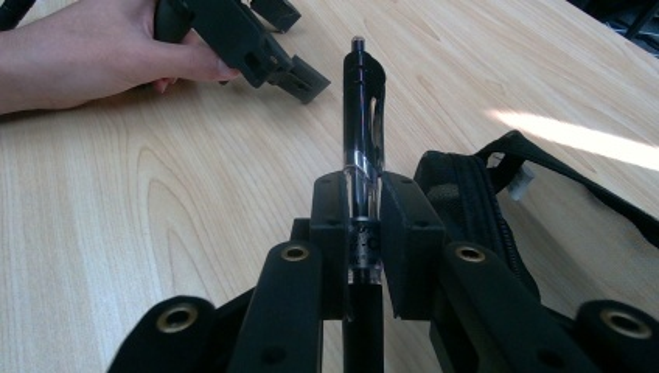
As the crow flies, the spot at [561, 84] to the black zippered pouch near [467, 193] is 23.9 centimeters.
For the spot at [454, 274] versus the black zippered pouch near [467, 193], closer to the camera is the spot at [454, 274].
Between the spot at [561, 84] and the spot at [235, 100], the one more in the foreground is the spot at [235, 100].
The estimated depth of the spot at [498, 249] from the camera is 10.3 centimeters.
